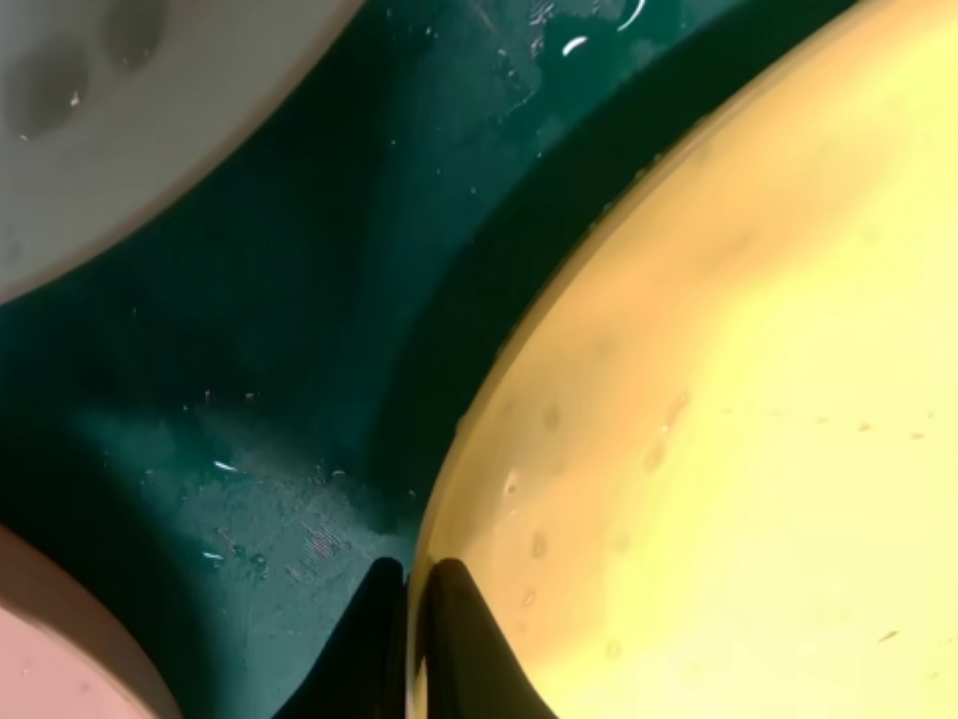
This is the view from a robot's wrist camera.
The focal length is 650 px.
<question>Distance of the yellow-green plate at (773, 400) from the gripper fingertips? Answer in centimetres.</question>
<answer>6.4 cm</answer>
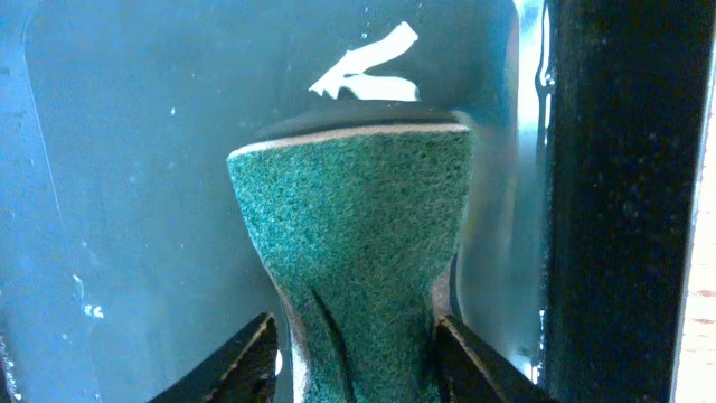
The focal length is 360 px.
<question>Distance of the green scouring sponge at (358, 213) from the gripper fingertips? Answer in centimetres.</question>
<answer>3.6 cm</answer>
